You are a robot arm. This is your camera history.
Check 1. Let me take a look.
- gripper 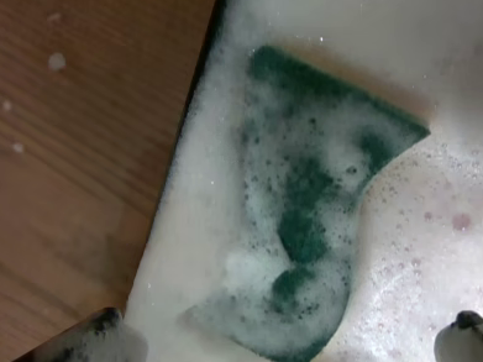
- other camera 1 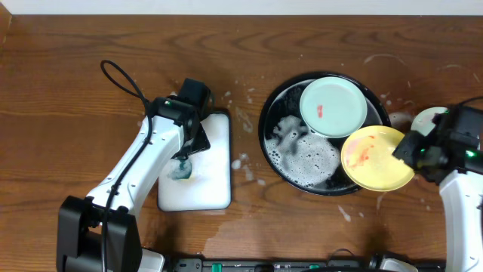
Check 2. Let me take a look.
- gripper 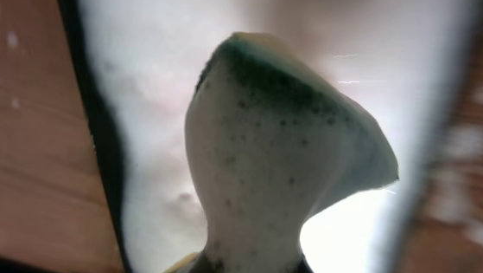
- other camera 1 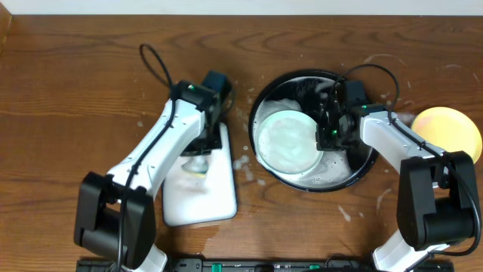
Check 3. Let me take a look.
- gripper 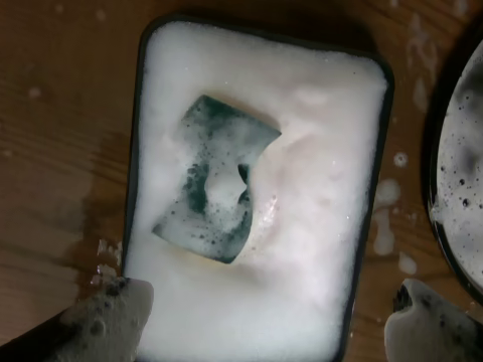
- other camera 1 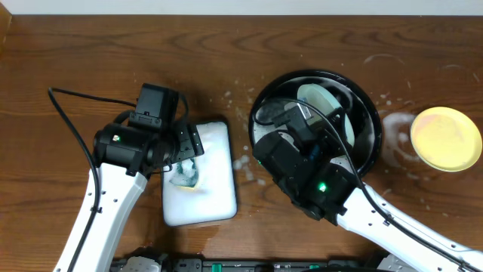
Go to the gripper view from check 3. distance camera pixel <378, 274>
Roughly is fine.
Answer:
30 cm
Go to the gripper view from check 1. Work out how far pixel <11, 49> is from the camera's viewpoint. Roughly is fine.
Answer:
21 cm
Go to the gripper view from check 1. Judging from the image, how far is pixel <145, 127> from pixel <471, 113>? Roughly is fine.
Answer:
14 cm
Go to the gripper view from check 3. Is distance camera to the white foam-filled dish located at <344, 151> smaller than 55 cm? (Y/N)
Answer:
Y
